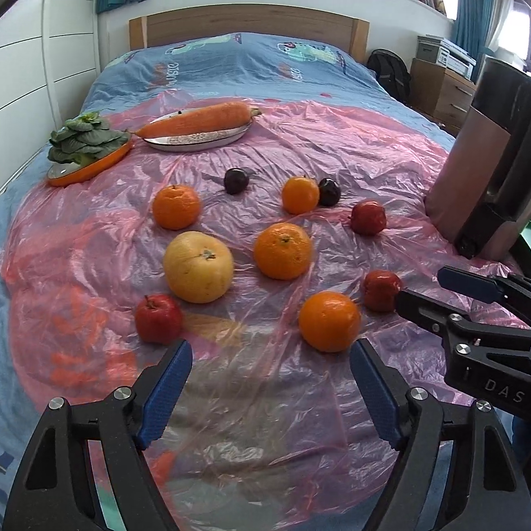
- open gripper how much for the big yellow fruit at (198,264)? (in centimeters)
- 5.0 cm
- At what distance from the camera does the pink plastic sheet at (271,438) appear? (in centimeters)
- 12.0 cm
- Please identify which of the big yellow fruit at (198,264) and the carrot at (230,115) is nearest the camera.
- The big yellow fruit
